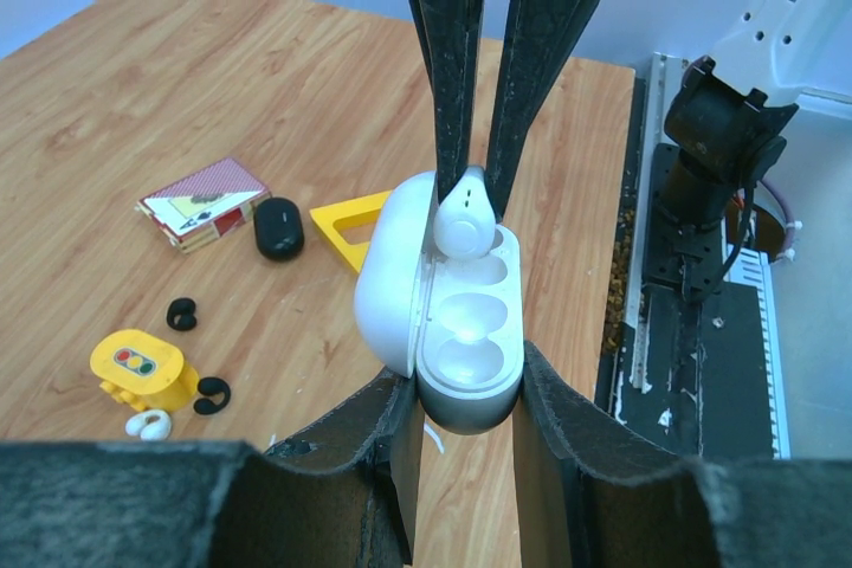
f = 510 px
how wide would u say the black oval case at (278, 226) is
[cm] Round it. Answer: 4 centimetres
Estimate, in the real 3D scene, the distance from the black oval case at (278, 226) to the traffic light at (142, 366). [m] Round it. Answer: 0.15 metres
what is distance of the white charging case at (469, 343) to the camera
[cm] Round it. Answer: 11 centimetres
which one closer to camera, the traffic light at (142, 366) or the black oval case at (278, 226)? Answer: The traffic light
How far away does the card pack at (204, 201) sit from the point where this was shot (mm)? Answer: 442 millimetres
